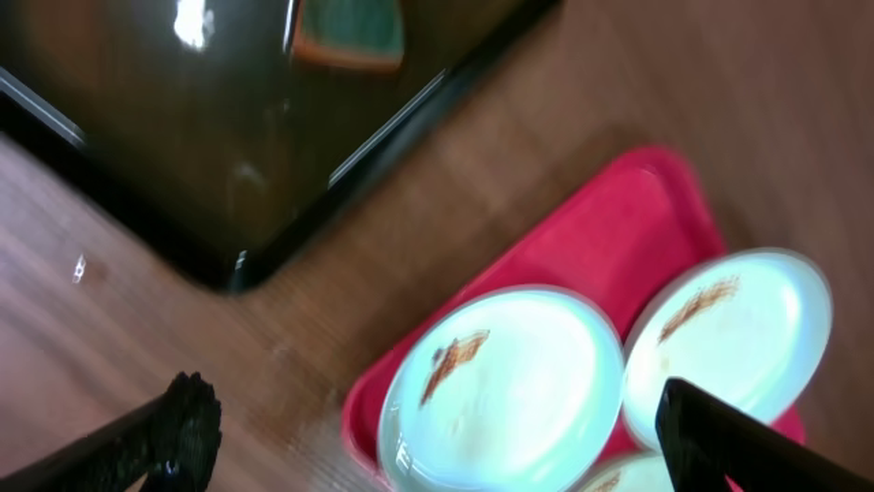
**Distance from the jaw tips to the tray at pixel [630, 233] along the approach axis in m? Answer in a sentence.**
I'd say 0.222 metres.

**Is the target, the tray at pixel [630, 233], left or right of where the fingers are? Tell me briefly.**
Hmm, right.

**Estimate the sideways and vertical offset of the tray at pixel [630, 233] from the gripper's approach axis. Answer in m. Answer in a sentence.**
It's 0.140 metres to the right and 0.059 metres down in the gripper's frame.

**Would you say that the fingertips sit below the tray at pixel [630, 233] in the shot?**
Yes.

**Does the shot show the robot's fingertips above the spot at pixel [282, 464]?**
Yes.

